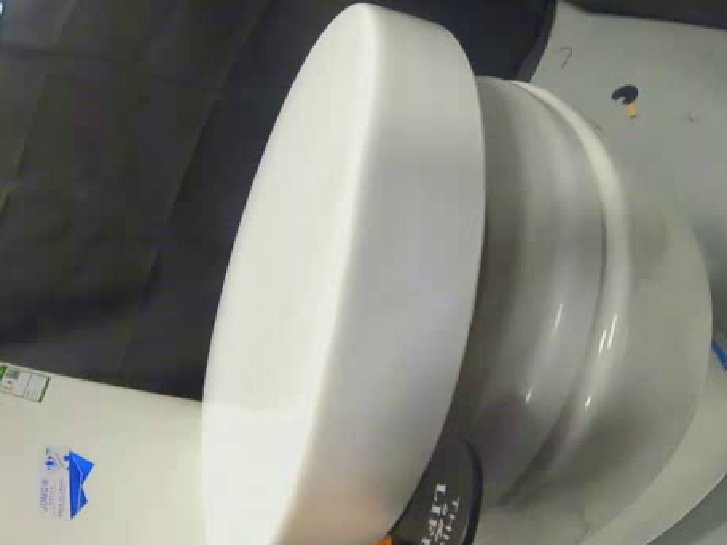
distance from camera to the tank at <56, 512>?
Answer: ~38.3 centimetres.
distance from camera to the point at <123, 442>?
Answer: ~48.7 centimetres.
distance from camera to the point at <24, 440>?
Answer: ~43.2 centimetres.
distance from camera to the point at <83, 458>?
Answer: ~44.9 centimetres.
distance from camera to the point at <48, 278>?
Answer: ~99.3 centimetres.
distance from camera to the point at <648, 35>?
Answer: ~72.2 centimetres.
